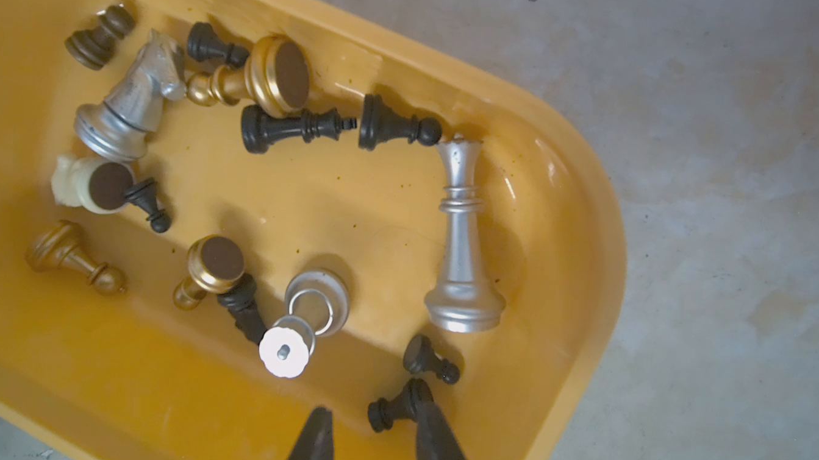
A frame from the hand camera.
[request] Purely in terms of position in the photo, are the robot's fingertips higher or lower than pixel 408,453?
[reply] The robot's fingertips are higher in the photo.
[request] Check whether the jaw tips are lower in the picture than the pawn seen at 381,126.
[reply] Yes.
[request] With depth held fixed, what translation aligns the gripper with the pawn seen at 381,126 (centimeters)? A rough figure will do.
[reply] For a straight-on approach to the pawn seen at 381,126, shift the end effector 0 centimeters right and 3 centimeters up.
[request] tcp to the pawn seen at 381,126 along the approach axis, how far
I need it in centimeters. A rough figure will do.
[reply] Counting only the direction the gripper points, the pawn seen at 381,126 is ahead of the jaw tips by 9 centimeters.
